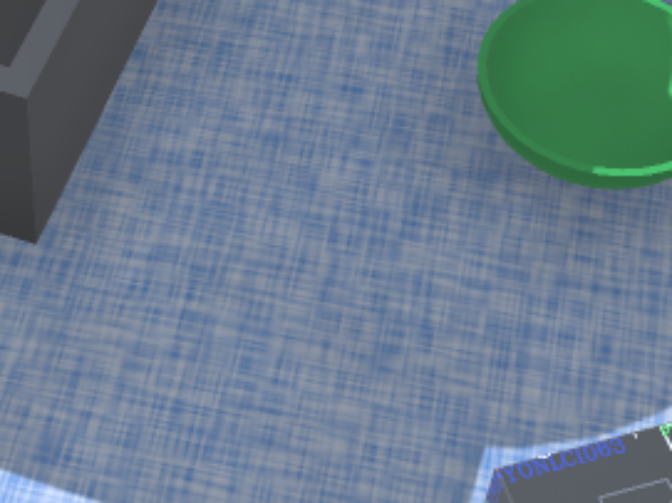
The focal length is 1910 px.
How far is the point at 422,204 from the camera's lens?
65.3 centimetres

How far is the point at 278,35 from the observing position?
693mm

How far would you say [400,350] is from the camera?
2.026 ft

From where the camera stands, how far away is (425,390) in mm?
610

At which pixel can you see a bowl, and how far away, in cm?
(603, 85), 68.6 cm

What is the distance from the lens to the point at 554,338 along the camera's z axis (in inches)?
24.62

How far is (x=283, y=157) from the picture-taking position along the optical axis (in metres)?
0.660

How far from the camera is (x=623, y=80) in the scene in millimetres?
688
